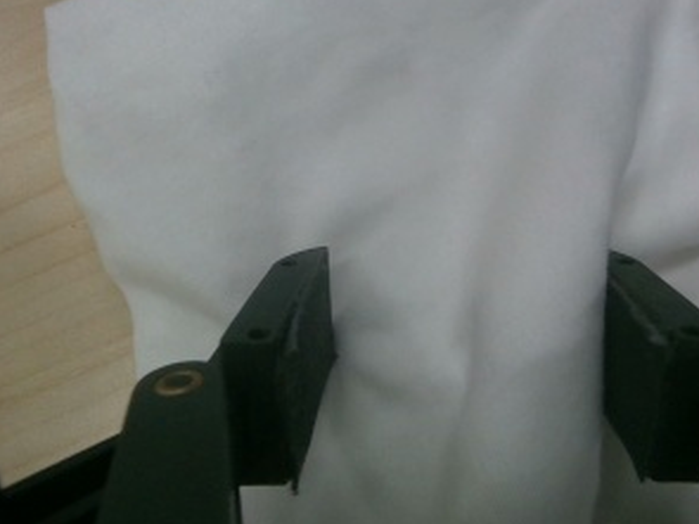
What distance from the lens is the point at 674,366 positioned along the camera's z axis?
63 millimetres

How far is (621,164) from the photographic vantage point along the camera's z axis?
3.67 inches

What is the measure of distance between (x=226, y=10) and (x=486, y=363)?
0.10 m

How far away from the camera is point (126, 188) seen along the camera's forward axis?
0.11 meters

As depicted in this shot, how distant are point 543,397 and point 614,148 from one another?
4.9 centimetres

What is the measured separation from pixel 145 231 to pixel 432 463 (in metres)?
0.07

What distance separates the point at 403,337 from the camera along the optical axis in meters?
0.09

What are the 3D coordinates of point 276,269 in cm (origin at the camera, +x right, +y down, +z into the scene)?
(-1.2, 0.1, 9.1)

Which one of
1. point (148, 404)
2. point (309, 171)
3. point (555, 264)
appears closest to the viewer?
point (148, 404)

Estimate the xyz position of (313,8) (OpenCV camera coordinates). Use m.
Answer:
(-0.008, -0.059, 0.120)

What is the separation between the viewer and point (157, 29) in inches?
4.88

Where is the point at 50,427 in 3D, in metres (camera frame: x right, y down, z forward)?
(-0.065, 0.036, 0.120)

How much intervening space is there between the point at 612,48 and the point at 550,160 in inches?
1.22

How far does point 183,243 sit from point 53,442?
5.5 cm

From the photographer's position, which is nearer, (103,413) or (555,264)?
(555,264)

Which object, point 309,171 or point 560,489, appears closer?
point 560,489

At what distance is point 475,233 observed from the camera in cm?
9.6

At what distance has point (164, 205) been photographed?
108mm

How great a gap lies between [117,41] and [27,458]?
95 mm

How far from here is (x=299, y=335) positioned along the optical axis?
0.07 m

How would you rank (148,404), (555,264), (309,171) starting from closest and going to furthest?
1. (148,404)
2. (555,264)
3. (309,171)

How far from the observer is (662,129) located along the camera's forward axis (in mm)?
96

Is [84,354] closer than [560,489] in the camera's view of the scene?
No
